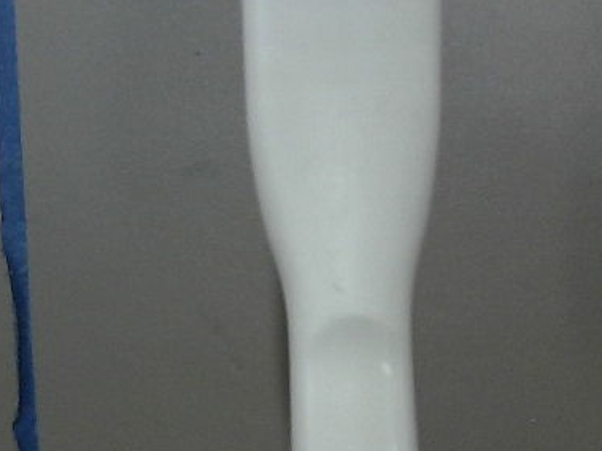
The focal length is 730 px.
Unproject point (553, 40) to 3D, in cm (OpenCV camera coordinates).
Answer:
(8.7, -6.4, 25.4)

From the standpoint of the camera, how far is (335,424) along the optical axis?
135 mm

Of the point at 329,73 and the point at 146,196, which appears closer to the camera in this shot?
the point at 329,73

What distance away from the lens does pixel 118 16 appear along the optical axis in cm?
27.0

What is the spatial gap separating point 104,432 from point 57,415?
19mm

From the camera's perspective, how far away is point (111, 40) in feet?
0.885

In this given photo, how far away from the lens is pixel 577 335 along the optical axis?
0.251m

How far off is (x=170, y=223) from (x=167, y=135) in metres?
0.032

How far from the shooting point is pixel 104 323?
0.876 feet

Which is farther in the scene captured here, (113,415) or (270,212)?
(113,415)

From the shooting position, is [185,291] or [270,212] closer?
[270,212]

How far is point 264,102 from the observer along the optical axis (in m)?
0.144

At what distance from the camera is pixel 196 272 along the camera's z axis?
264 millimetres

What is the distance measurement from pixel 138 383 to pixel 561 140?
0.172m

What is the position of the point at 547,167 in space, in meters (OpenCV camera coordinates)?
(0.084, -0.020, 0.254)

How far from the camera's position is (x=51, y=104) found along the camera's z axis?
271 mm

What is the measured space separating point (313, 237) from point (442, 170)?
0.129 metres

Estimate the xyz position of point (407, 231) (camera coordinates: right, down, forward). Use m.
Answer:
(0.021, 0.001, 0.143)

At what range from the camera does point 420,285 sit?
0.256 m

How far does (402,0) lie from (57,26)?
0.568 feet

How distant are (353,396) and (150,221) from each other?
149 mm
